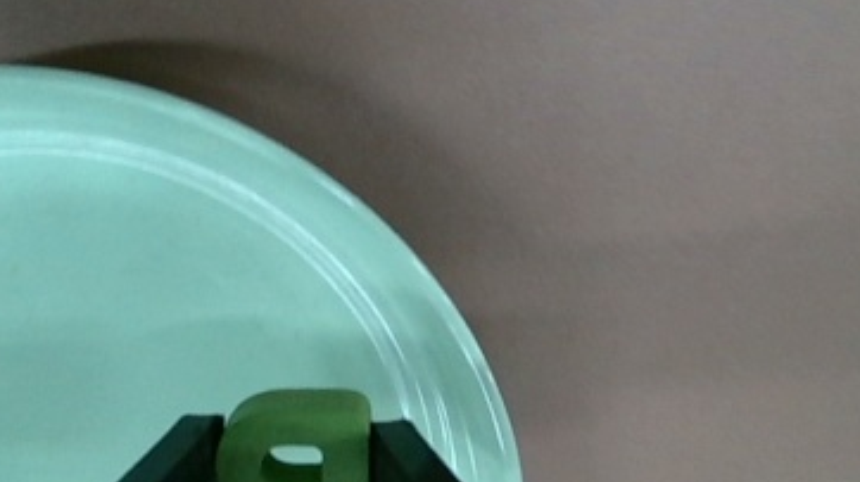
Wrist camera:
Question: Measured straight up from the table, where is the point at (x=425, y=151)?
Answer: 0 inches

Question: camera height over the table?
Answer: 7 inches

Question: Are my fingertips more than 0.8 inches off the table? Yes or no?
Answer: yes

